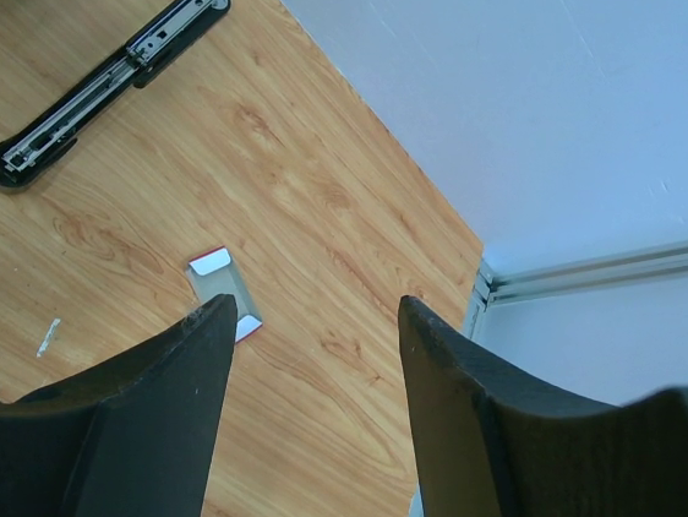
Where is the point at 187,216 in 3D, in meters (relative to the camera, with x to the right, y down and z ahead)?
(-0.129, -0.035, 0.390)

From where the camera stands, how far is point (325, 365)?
0.45m

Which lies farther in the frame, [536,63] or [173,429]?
[536,63]

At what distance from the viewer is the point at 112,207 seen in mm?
350

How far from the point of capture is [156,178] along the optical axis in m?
0.38

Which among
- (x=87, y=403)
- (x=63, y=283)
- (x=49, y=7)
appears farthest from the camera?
(x=49, y=7)

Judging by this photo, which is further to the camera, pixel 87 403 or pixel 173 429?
pixel 173 429

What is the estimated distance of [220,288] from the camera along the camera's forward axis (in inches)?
15.60

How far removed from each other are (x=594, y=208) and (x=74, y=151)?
548 millimetres

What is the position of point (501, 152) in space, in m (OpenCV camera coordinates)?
(0.185, -0.125, 0.559)

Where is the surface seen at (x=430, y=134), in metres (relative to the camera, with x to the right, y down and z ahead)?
(0.105, -0.151, 0.577)

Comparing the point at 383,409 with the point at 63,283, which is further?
the point at 383,409

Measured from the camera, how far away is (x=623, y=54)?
42.4 centimetres

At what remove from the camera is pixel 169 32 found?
0.38 m

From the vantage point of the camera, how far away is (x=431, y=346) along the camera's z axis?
0.10m

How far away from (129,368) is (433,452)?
0.06 m

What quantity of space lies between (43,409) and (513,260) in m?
0.69

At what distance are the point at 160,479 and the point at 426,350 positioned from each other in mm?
59

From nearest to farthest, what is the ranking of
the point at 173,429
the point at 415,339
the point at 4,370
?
1. the point at 173,429
2. the point at 415,339
3. the point at 4,370

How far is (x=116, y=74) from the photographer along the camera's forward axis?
13.66 inches

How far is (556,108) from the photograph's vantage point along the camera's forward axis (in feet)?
1.61

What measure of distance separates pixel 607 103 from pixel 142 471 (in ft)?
1.71
